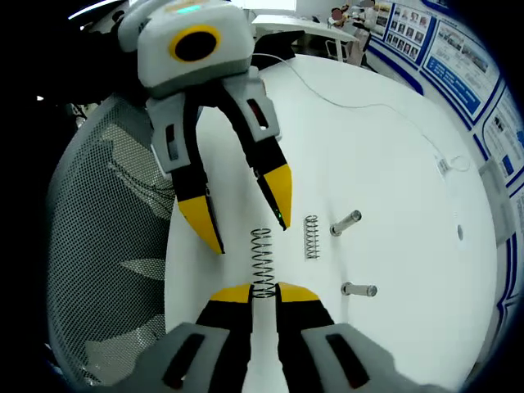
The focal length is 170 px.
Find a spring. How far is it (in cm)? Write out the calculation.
Pixel: (312, 220)
Endpoints: (311, 215), (312, 258)
Size in pixels = sqrt((312 - 311)^2 + (258 - 215)^2) = 43 px
True size: about 5.4 cm
Depth = focal length * true size / size in pixels = 170 * 5.4 / 43 = 21.3 cm
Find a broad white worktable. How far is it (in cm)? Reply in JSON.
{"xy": [366, 160], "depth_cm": 25.7}
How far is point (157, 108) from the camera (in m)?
0.093
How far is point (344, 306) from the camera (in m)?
0.169
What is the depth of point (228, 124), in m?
0.283
